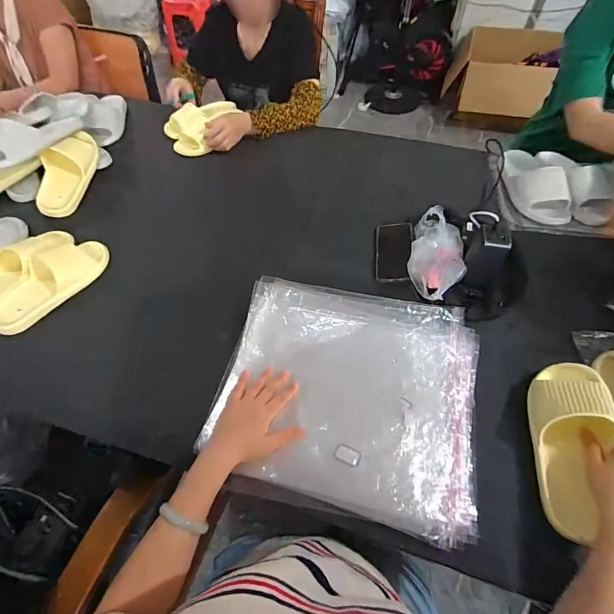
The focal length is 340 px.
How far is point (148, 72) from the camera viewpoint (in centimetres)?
159.0

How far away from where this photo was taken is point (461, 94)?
90.04 inches

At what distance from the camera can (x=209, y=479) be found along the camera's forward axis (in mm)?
478

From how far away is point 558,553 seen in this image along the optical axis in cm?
44.1

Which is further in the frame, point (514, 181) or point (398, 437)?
point (514, 181)

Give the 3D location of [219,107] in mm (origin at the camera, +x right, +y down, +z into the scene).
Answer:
(-273, -621, 1053)

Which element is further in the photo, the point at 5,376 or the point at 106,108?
the point at 106,108

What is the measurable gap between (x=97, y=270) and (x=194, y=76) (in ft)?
2.953

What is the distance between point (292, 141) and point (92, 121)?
0.618m

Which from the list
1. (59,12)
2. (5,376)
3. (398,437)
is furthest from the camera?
(59,12)

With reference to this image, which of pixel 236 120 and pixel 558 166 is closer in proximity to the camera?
pixel 558 166

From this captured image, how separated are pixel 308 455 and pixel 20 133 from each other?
1.001m

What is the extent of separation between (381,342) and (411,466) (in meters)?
0.200

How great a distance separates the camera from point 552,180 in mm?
805

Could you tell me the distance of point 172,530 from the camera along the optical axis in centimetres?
43.5

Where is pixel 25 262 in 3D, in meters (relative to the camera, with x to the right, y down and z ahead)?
(-0.563, -0.089, 0.679)

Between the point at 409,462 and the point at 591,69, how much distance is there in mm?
1029

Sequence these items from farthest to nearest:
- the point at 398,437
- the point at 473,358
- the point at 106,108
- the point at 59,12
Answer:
1. the point at 59,12
2. the point at 106,108
3. the point at 473,358
4. the point at 398,437

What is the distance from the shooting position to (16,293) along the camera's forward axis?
68.7 cm

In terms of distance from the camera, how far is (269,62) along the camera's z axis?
1235mm

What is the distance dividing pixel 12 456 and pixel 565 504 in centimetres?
105.9

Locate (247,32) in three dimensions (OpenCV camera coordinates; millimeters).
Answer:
(-182, -840, 1037)

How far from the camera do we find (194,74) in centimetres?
122.4
